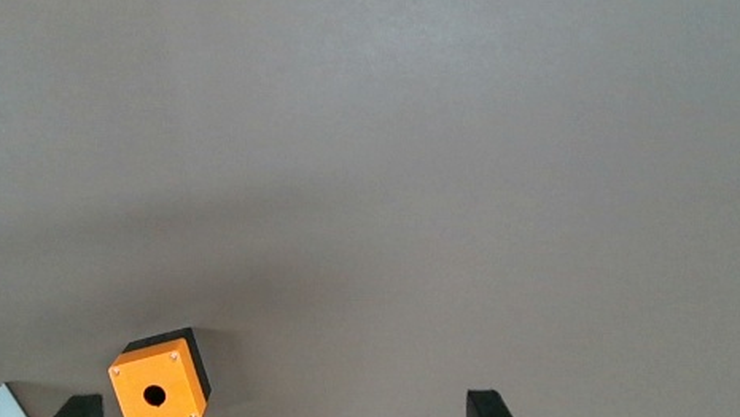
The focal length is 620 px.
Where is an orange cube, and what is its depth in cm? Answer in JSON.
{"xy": [161, 379], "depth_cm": 59.4}
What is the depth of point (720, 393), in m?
0.667
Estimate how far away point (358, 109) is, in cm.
62.2
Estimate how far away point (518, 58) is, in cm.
61.6
